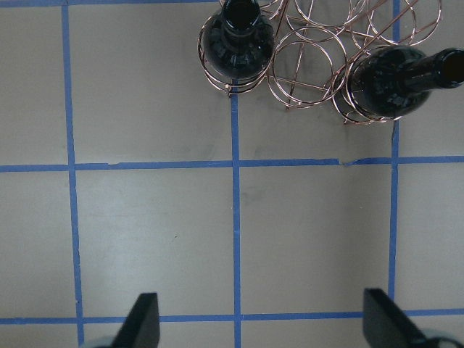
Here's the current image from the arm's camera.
**Question:** Distance, please: fingertips to the bottle at 239,34.
**Answer:** 18.0 cm.

